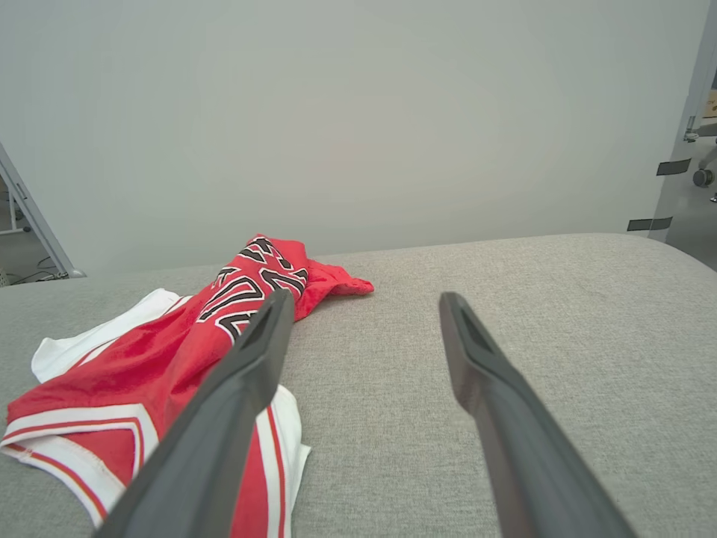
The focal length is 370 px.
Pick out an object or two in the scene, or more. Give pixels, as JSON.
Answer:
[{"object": "garment", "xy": [175, 351]}]

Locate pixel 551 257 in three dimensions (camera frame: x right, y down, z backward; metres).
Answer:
(0.213, -0.012, -0.404)

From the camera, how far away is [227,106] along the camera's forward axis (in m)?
0.582

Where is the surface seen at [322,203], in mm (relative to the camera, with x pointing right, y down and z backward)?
(-64, -116, -651)

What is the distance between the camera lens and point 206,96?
0.577 meters

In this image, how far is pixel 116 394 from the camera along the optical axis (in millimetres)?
272

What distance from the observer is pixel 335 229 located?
2.211ft

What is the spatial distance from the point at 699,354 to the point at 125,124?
812 millimetres

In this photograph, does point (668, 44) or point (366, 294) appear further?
point (668, 44)

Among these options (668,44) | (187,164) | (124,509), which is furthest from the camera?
(187,164)

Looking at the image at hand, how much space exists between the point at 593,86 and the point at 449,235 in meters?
0.295

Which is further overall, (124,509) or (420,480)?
(420,480)

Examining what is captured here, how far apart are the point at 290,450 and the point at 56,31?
738 mm

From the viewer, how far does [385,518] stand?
0.630 feet

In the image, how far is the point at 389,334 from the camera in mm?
312

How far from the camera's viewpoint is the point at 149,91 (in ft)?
1.917

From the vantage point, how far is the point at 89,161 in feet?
2.197

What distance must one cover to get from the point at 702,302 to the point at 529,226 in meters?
0.320
